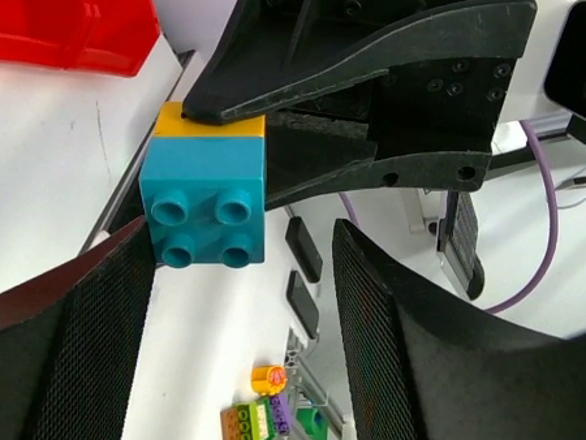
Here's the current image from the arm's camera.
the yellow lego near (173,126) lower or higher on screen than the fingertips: higher
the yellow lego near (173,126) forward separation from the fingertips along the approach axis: 16 millimeters
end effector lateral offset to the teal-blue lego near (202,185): left 9 millimeters
